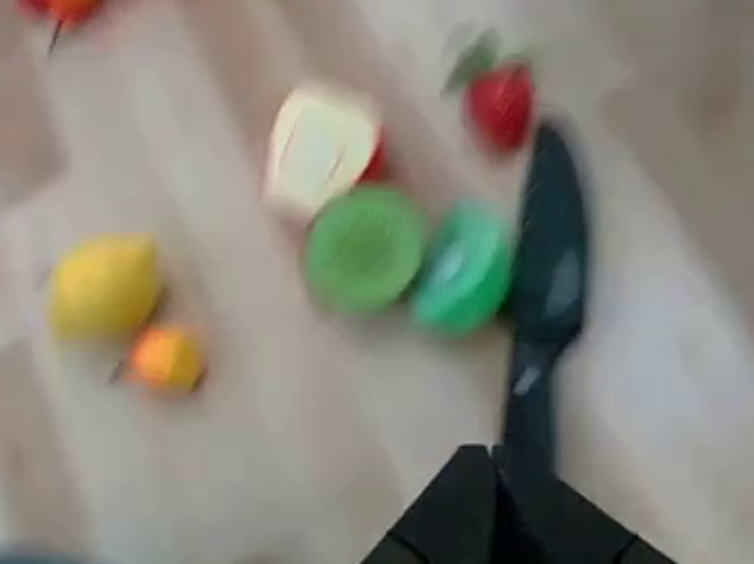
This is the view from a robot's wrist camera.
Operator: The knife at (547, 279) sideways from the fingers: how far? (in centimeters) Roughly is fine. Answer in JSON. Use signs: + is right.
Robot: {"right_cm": 4}
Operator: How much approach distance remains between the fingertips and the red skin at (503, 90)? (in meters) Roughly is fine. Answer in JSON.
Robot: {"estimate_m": 0.22}
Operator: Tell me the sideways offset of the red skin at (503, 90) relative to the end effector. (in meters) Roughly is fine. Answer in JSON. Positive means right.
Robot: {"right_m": 0.02}
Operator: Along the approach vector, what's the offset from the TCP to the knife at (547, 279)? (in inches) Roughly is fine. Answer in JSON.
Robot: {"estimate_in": 7}
